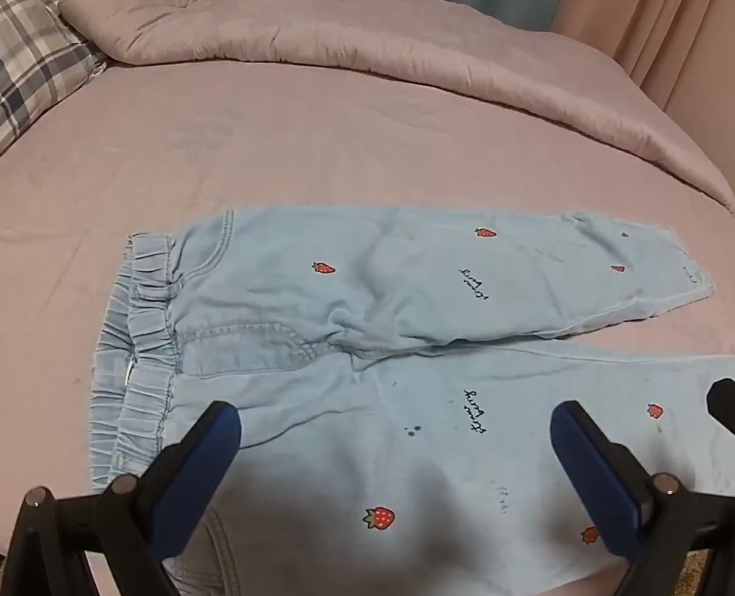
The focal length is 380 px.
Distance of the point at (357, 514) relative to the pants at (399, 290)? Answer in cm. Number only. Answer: 14.5
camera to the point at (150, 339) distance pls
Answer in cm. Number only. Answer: 21.4
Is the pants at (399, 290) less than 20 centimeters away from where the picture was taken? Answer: no
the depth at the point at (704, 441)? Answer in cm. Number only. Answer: 22.3
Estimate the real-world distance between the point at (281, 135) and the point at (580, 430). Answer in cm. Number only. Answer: 45.3
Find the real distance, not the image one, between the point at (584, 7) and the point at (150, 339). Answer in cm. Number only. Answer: 162.3
